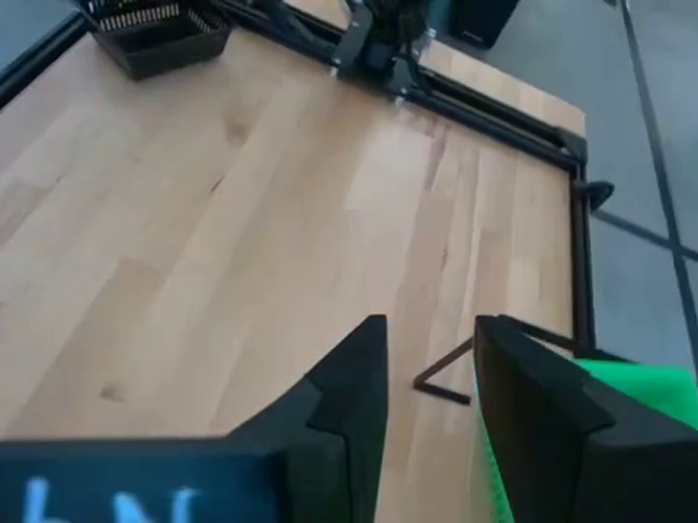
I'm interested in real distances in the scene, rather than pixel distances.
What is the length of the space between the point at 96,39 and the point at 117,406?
0.462 meters

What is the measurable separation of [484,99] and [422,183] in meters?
0.232

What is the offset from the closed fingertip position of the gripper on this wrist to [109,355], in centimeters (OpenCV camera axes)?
(-23.4, 6.6, 33.6)

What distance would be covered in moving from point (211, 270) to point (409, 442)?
26.9cm

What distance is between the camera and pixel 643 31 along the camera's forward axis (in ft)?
9.498

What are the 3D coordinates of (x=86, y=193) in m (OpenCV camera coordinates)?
(-0.273, -0.071, 0.519)

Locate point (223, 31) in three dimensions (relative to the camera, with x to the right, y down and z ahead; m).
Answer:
(-0.166, -0.307, 0.643)

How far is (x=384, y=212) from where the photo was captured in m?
0.613

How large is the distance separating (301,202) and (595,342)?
415 millimetres

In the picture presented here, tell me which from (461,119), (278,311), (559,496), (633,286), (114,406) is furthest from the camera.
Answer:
(633,286)

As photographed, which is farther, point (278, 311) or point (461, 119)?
point (461, 119)

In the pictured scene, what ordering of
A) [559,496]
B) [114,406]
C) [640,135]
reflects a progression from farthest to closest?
1. [640,135]
2. [114,406]
3. [559,496]

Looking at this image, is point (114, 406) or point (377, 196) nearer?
point (114, 406)

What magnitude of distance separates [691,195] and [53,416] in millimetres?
2550

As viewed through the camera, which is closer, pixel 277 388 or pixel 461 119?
pixel 277 388

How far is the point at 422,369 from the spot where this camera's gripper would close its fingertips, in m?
0.424

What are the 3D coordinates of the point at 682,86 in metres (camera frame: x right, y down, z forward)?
(2.012, -1.058, 2.654)

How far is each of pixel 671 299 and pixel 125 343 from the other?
1896 millimetres

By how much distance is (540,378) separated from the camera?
0.071 meters

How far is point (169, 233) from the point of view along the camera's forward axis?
0.521 meters

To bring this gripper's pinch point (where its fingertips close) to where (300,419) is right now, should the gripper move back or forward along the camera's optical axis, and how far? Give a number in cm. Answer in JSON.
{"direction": "back", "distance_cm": 4.6}

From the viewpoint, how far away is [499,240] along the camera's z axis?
0.646 metres

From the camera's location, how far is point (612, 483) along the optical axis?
0.172 ft

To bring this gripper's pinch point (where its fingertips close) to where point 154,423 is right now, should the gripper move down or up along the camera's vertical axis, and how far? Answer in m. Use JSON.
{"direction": "down", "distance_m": 0.121}

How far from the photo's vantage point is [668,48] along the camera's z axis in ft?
9.443

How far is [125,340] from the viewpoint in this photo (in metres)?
0.454

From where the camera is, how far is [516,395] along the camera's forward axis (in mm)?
81
